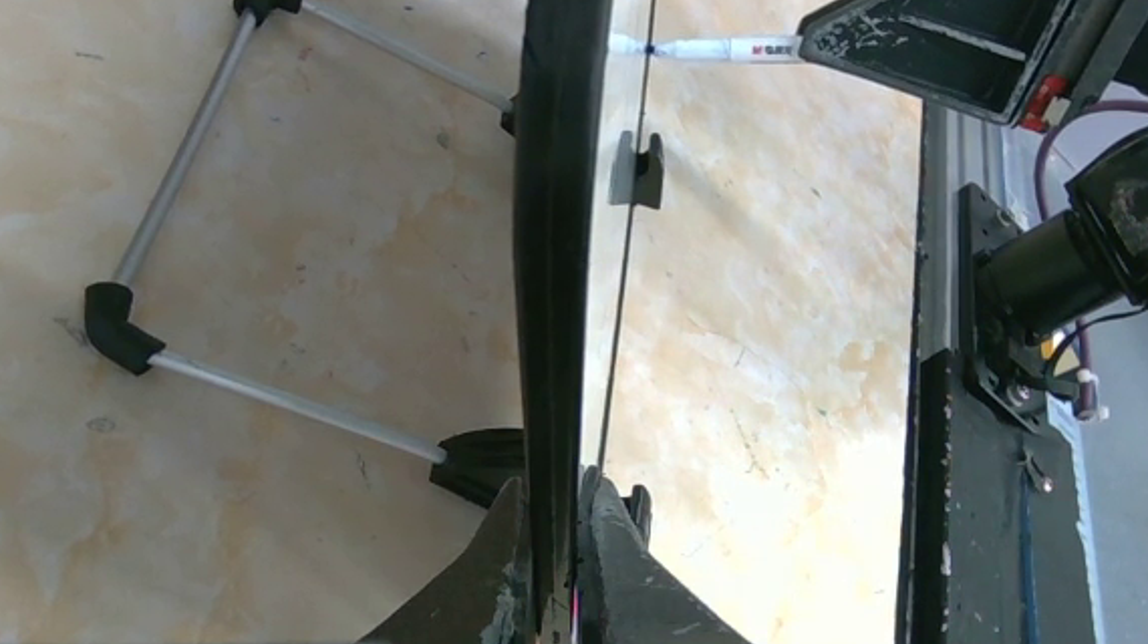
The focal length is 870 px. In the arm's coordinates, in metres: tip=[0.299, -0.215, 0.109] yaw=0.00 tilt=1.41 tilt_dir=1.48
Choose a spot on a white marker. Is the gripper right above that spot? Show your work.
White marker: pixel (734, 47)
Where the gripper would land: (355, 632)
Offset right in the image ≈ 0.106 m
Offset up in the image ≈ 0.229 m
Image right, in the arm's axes = (cos(yaw), sin(yaw)) = (cos(0.00), sin(0.00)) = (1.000, 0.000)
Image up, in the arm's axes = (-sin(yaw), cos(yaw)) = (0.000, 1.000)
Move = offset right * image right + offset up * image up = 0.106 * (1.000, 0.000) + 0.229 * (0.000, 1.000) = (0.106, 0.229) m
Goal = tip + move = (0.299, -0.215) + (0.106, 0.229) = (0.405, 0.014) m
Distance to move = sqrt(0.106^2 + 0.229^2) = 0.252 m
Lined up (within 0.02 m)? 0.252 >= 0.02, so no
